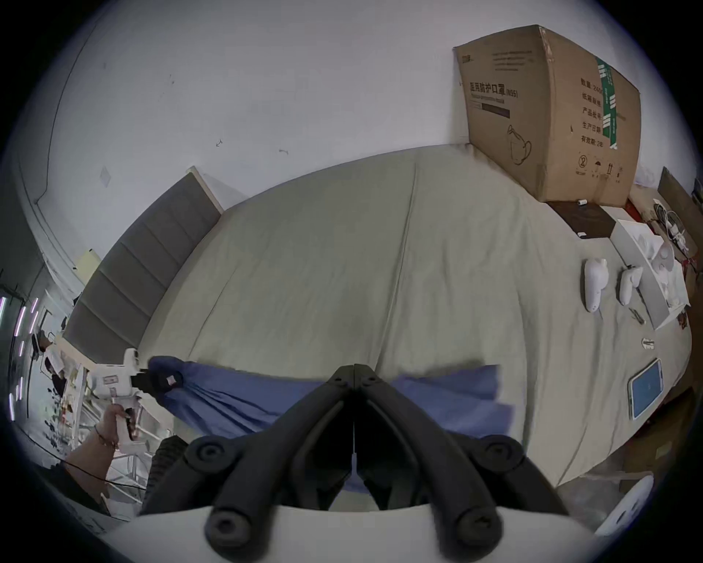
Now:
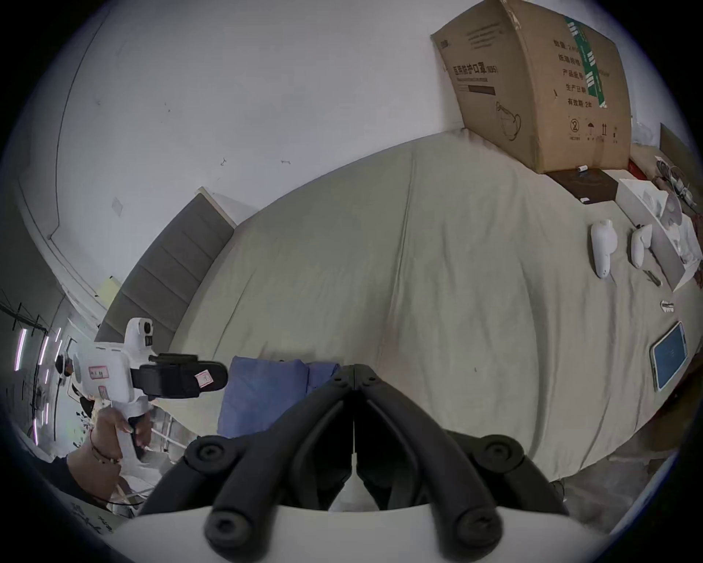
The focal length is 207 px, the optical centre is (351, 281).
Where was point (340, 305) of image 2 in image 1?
[333, 311]
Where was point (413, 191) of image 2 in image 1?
[414, 201]
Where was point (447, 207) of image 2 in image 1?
[448, 223]
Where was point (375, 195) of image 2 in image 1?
[375, 199]
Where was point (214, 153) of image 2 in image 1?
[212, 133]
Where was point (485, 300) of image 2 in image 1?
[481, 322]
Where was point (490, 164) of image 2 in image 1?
[493, 185]
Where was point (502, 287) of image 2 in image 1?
[497, 311]
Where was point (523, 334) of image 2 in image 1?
[514, 358]
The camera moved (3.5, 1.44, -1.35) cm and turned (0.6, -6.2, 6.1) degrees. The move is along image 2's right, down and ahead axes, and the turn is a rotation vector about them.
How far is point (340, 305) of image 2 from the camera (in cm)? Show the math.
In image 1: (333, 311)
Lens distortion: small
Corrected for the turn = (333, 311) rotated by (-0.6, 6.2, -6.1) degrees = (359, 314)
Shift in x = 359 - 340 = 19 px
Pixels from centre = 359 - 351 = 8 px
Depth = (focal length * move right - pixels from centre * move ahead) / shift = (207 * 3.5 - 8 * (-1.35)) / 19 = (724.5 - (-10.8)) / 19 = 735.3 / 19 = 38.7 cm
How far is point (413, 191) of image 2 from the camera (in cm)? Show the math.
In image 1: (414, 201)
Lens distortion: too large to triangulate
Depth ~ 51.7 cm
